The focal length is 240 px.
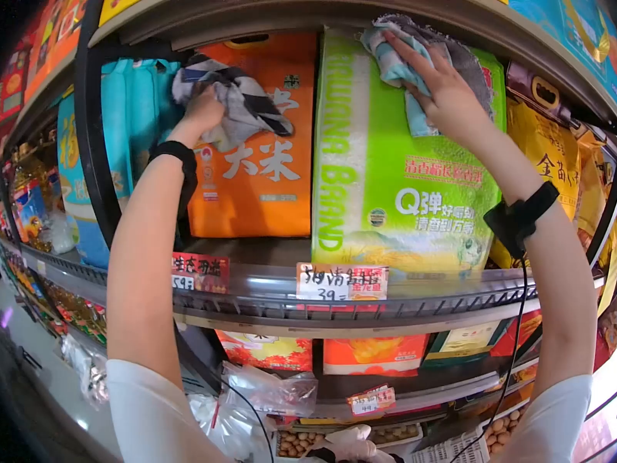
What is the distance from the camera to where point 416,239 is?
294mm

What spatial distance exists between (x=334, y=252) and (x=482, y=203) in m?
0.22

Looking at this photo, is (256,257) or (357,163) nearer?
(357,163)

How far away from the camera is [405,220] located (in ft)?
0.95

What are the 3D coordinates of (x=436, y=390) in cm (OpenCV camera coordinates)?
(41.6, 54.2, 57.7)

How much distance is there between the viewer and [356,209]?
29.3 cm

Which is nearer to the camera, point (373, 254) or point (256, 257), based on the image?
point (373, 254)

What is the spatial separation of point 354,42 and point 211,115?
21.7 centimetres

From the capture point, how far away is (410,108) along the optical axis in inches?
9.21

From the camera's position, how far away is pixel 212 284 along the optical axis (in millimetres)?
318

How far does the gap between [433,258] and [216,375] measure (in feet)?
1.98

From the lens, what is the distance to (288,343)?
0.54 m

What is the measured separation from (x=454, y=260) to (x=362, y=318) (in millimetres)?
159

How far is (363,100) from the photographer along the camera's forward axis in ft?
0.82

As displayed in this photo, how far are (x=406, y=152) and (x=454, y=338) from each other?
521mm

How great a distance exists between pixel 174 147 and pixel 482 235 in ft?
1.38

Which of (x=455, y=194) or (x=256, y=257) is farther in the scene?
(x=256, y=257)

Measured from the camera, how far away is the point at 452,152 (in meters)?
0.25

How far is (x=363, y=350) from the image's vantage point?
53.4 cm

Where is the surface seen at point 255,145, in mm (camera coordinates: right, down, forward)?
(-91, -146, 380)

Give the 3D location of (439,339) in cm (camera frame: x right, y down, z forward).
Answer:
(33.5, 28.3, 50.1)
